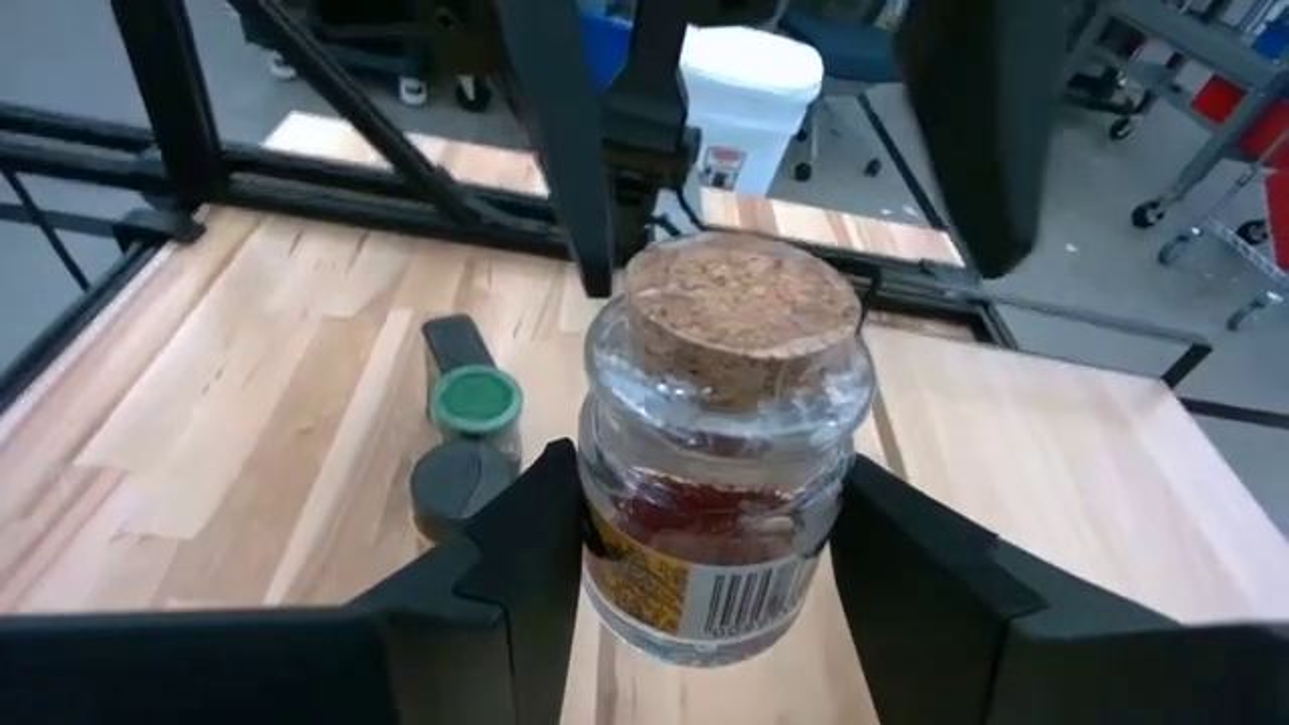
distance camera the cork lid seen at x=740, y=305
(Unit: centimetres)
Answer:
approx. 8.2 centimetres
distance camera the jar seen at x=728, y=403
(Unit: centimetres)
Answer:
approx. 7.7 centimetres
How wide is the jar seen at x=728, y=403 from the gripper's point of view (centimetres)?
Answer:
approx. 3.7 centimetres
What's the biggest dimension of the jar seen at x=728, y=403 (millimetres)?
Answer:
approx. 65 millimetres
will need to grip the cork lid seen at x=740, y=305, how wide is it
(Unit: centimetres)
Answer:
approx. 2.8 centimetres
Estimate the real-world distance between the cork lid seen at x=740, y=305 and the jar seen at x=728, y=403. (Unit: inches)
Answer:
approx. 0.5 inches
